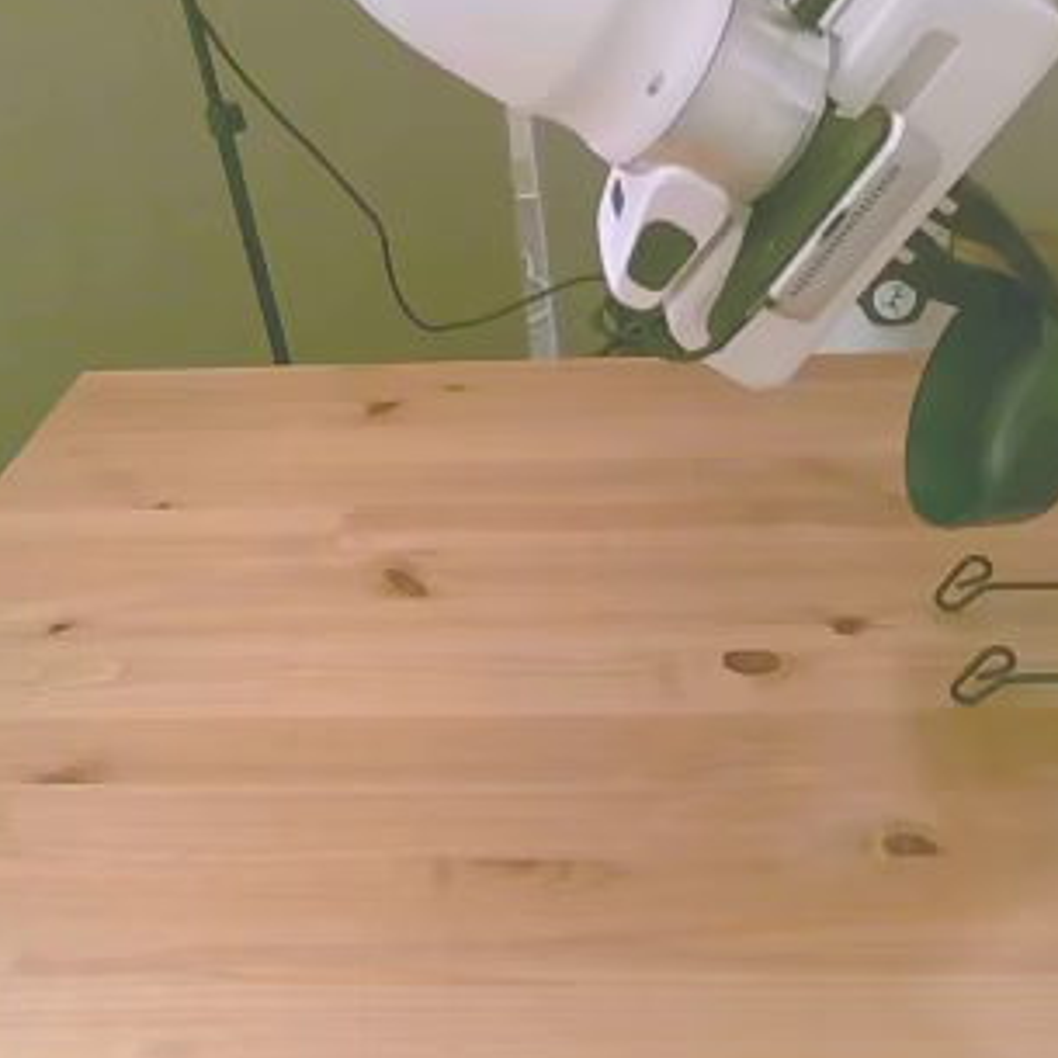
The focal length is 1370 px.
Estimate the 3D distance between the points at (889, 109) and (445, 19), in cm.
17.6
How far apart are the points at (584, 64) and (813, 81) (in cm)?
8.8
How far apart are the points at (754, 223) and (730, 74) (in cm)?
7.7
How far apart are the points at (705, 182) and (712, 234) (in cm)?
2.8
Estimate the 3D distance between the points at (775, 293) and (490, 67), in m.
0.160
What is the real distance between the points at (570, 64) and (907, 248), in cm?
17.7
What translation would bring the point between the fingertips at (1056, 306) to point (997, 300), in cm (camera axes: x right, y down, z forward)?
-3.2, -0.1, -2.1
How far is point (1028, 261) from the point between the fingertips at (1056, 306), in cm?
4.1
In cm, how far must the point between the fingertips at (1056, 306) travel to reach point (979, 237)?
6.6
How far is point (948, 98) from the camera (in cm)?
52.9
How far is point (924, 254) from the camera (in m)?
0.583
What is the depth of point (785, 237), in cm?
56.2
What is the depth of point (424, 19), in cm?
46.2
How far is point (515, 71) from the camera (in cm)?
47.5
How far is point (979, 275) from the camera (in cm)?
59.4
